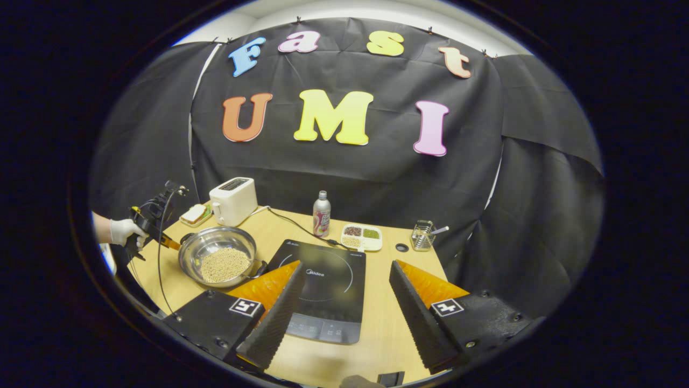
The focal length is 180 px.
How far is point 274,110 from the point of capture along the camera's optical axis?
0.696 m

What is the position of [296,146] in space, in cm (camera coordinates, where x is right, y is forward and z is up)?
(-22.2, 75.7, 26.8)

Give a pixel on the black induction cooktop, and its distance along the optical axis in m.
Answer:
[323,291], 0.364 m

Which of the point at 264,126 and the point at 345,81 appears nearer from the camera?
the point at 345,81

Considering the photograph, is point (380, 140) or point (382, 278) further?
point (380, 140)

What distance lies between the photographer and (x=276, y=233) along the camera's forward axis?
0.657m

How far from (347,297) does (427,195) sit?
0.643 meters

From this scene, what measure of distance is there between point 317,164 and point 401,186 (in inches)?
15.95

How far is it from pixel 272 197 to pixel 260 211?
4.61 inches

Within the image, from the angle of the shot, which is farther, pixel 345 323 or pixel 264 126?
pixel 264 126

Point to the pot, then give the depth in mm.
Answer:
[218, 263], 398 mm

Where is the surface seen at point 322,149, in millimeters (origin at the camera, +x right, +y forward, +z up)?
(-101, 753, 246)

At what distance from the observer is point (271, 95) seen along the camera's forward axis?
0.668m

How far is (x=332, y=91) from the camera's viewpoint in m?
0.651

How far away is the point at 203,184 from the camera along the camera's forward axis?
876 mm

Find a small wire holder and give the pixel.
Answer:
[424, 235]

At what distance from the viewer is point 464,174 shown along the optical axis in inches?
27.65

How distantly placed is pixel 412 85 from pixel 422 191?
0.586 meters

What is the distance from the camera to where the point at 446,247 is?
2.904 feet

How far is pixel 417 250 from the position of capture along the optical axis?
1.948 feet

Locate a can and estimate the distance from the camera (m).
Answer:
(322, 214), 0.614 m
